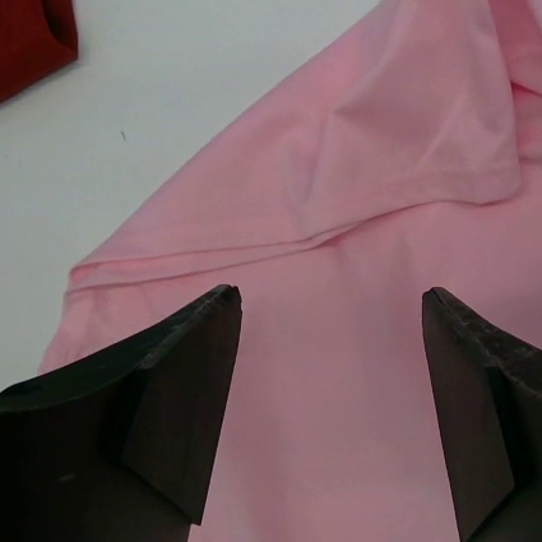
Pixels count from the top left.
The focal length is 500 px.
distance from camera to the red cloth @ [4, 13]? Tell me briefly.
307 millimeters or so.
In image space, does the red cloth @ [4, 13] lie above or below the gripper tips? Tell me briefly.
In the frame, the red cloth @ [4, 13] is above the gripper tips.
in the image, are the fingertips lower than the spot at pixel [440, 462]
No.
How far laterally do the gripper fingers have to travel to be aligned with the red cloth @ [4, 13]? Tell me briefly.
For the red cloth @ [4, 13]: 206 millimeters to the left.
